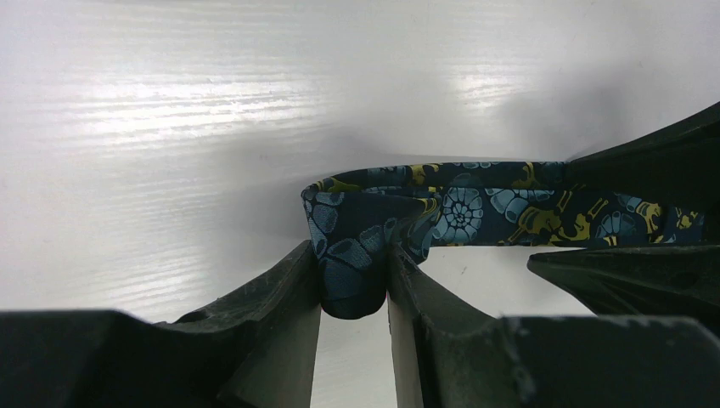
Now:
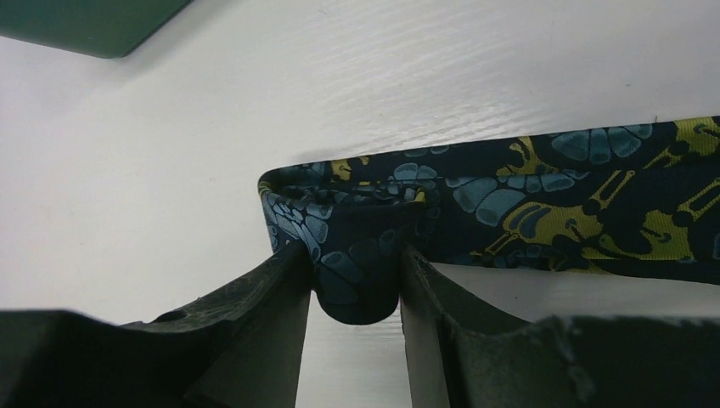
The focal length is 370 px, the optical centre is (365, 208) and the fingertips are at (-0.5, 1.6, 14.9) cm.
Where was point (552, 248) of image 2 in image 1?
[538, 236]
